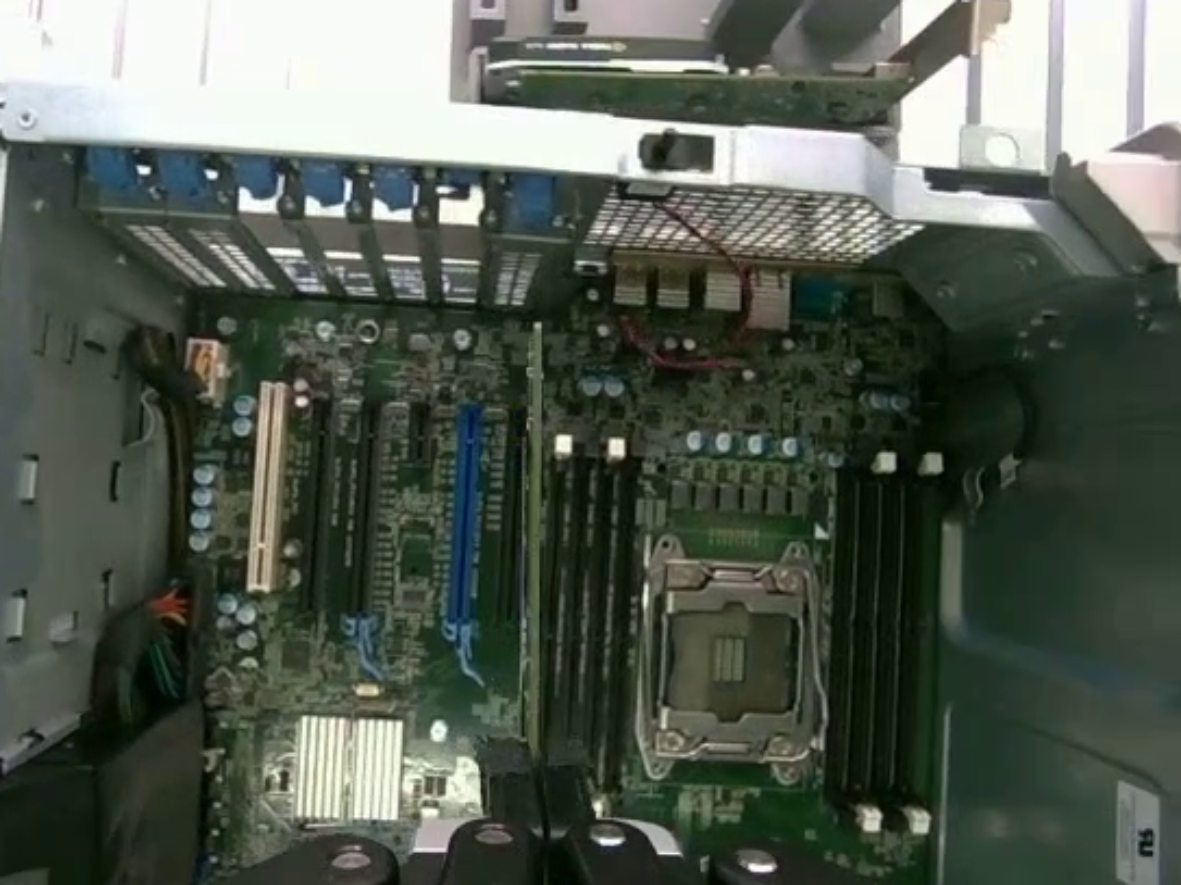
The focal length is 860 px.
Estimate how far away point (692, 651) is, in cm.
36.3
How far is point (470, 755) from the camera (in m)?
0.360
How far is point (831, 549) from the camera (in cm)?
37.0
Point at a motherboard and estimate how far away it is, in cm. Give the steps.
Pixel: (625, 536)
Edge pixels: (198, 573), (928, 583)
Size in pixels = √((928 − 198)² + (583 − 573)²) = 730 px
Actual size ≈ 31.0 cm
Distance from the camera = focal length × actual size / size in pixels = 860 × 31.0 / 730 = 36.5 cm
